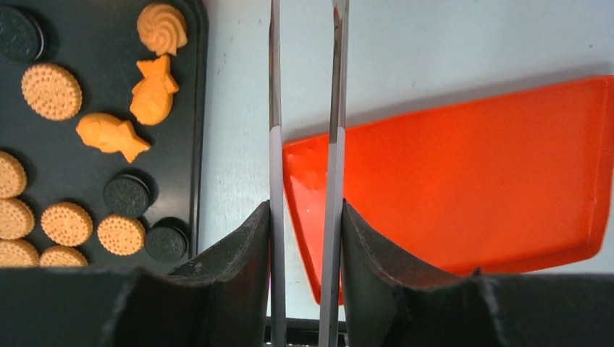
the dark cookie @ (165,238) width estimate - 4.4 centimetres
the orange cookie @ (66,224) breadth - 4.8 centimetres
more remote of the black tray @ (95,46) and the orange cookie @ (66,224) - The orange cookie
